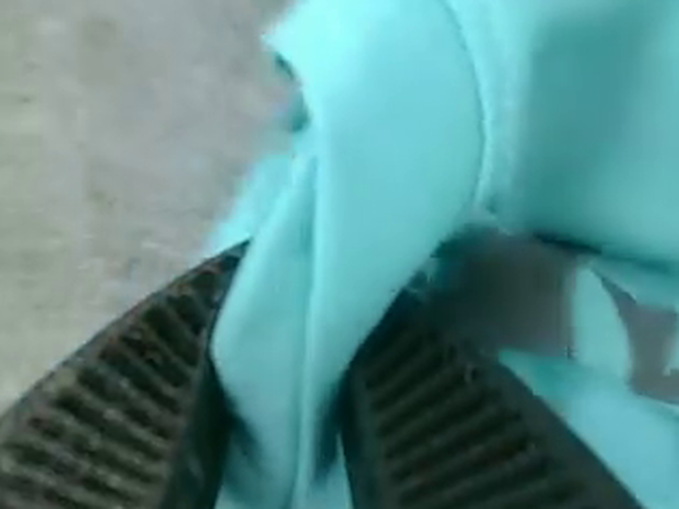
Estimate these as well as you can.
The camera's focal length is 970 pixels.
### Does the camera see the spot at pixel column 265, row 372 from a shorter distance than the spot at pixel column 140, row 110? True or false?
True.

### Does the camera see the spot at pixel column 237, row 336 from a shorter distance than the spot at pixel column 82, row 505? True or false?
False.

### Does the camera see the spot at pixel column 289, row 374 from a shorter distance than the spot at pixel column 230, row 86? True or false?
True.

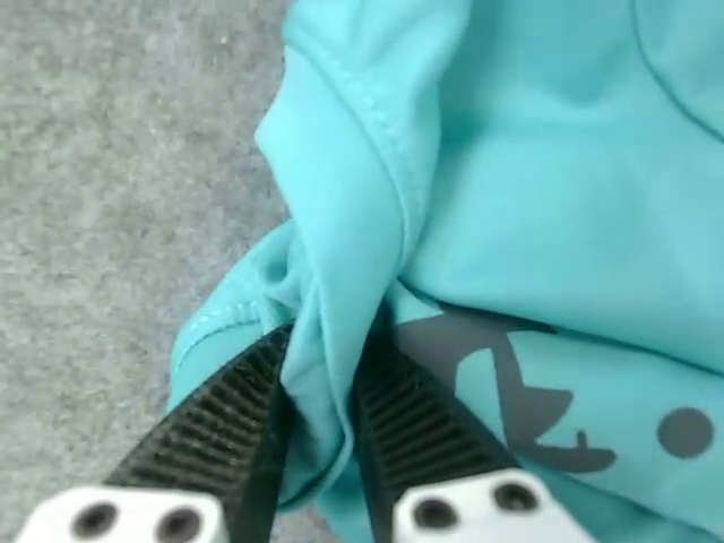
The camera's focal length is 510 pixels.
### Does the camera see the spot at pixel column 60, row 457 from a shorter distance than the spot at pixel column 154, row 517? True or false?
False.

### Does the camera see the spot at pixel column 63, row 472 from a shorter distance than the spot at pixel column 267, row 414? True or false?
False.

